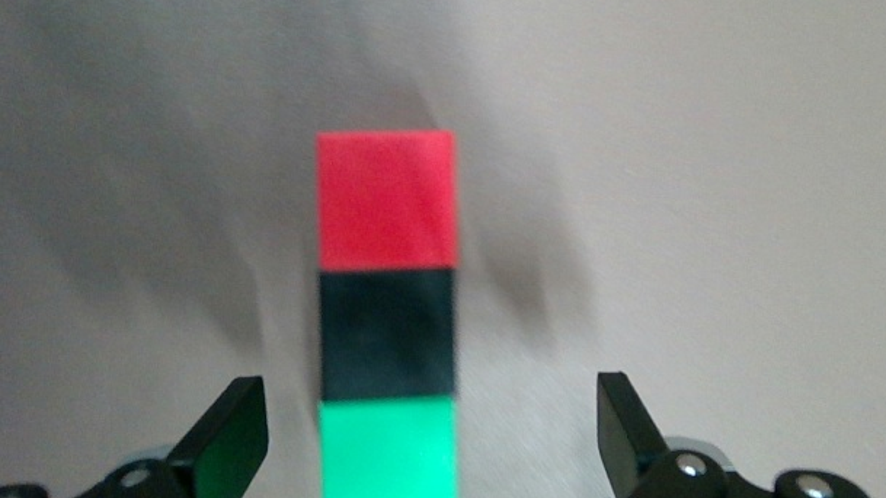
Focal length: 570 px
The green cube: how far above or below the gripper axis, as the wrist camera sees it? Answer in a sentence.
Measured in the wrist cam image, the green cube's vertical distance from the end effector's aim line is 0.3 cm down.
For alignment with the green cube, what lateral step should the arm take? Answer in a sentence.
The side-to-side move that centers the gripper on the green cube is 0.9 cm left.
